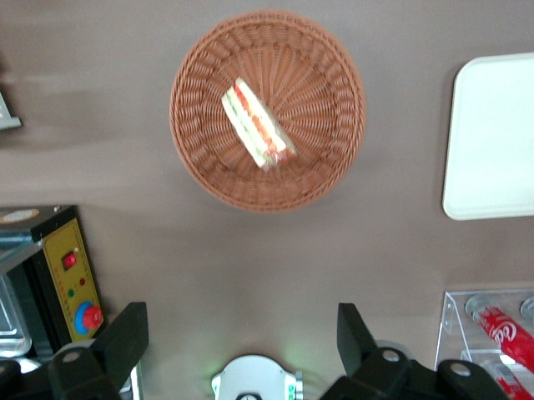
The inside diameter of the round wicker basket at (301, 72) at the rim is 274 millimetres.
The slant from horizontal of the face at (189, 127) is 61°.
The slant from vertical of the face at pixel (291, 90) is 89°.
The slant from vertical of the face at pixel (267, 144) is 55°.
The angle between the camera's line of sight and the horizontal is 71°.
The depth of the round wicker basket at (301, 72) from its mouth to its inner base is 45 millimetres.
